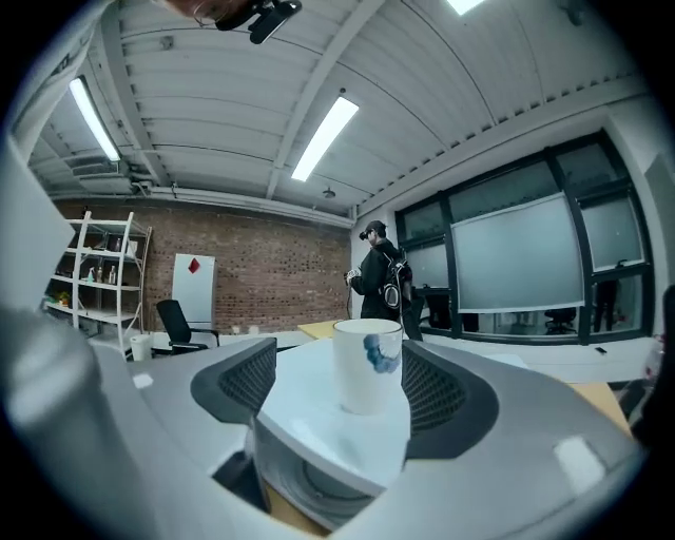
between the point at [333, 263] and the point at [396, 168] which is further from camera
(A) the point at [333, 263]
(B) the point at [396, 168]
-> (A)
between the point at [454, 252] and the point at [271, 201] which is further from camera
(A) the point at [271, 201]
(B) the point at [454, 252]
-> (A)
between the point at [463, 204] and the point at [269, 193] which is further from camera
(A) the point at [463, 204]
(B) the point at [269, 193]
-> (B)
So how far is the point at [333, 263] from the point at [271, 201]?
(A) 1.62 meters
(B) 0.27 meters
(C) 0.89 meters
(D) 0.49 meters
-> (A)
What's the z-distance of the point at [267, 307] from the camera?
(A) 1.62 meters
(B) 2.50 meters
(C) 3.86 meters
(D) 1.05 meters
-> (B)
